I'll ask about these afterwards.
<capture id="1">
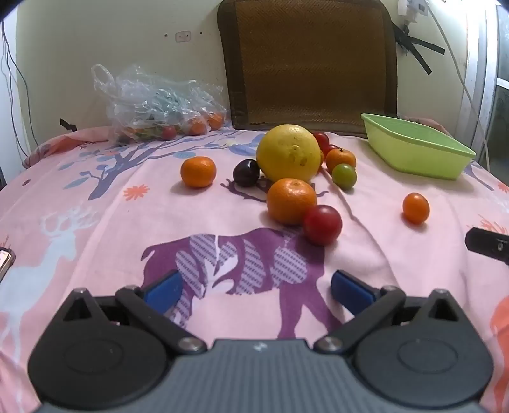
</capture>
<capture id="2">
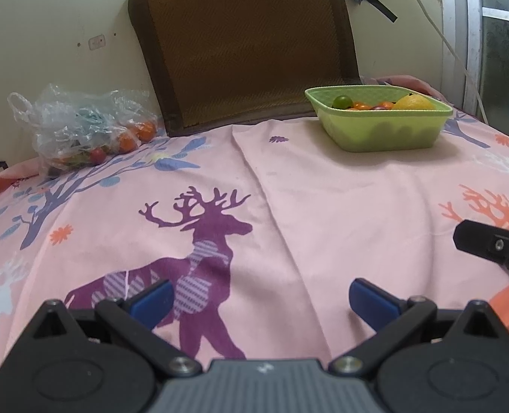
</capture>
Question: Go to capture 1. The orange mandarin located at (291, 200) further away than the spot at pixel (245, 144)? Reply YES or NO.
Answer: NO

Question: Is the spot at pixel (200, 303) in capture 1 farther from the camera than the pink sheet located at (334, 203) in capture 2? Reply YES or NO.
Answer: NO

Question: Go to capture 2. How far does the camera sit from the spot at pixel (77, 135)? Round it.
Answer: 0.38 m

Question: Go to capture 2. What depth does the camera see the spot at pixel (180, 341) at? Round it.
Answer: 0.14 m

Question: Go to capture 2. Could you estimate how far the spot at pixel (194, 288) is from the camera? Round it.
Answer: 0.17 m

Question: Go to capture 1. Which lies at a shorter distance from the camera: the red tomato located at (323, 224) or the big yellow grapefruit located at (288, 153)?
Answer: The red tomato

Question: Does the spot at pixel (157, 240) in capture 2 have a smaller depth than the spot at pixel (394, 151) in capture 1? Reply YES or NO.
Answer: YES

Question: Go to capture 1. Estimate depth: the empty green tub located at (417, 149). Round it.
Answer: 0.25 m

